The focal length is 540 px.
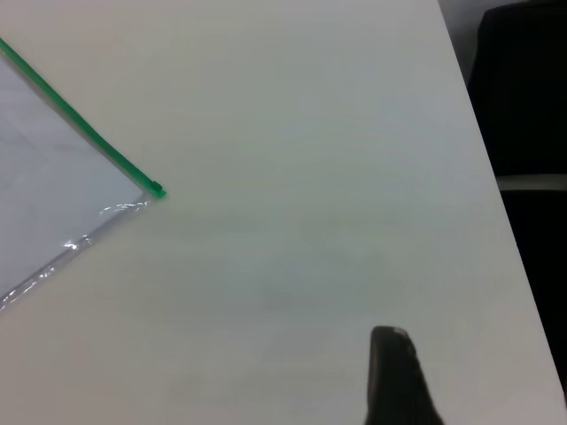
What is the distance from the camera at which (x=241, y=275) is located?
1.666 ft

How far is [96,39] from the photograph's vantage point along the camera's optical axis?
2.196 ft

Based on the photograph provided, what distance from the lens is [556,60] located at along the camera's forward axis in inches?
29.98

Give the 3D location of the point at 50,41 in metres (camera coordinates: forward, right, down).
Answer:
(0.664, -0.279, -0.215)

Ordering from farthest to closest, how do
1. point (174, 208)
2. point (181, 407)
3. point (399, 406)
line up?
point (174, 208) → point (181, 407) → point (399, 406)

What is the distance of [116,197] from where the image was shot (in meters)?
0.547

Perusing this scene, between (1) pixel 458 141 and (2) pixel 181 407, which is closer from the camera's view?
(2) pixel 181 407

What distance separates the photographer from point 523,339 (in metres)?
0.481

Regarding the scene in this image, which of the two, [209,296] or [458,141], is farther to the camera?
[458,141]

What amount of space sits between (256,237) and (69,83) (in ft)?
0.976

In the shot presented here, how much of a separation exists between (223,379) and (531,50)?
2.004 feet

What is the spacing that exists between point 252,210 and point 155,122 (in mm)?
158

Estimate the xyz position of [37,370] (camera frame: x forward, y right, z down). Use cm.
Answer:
(45.4, -20.1, 12.8)

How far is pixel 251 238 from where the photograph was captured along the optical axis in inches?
20.83

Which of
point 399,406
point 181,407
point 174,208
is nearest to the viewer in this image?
point 399,406

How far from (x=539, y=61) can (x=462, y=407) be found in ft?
1.752

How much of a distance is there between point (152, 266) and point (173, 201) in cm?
7.5

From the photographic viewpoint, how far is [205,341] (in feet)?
1.551

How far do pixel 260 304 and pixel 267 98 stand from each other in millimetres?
257

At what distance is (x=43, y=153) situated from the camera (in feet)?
1.877

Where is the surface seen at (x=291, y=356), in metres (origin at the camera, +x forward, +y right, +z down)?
(0.468, 0.011, 0.121)

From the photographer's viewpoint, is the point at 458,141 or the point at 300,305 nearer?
the point at 300,305

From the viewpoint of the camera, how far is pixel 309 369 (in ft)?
1.518
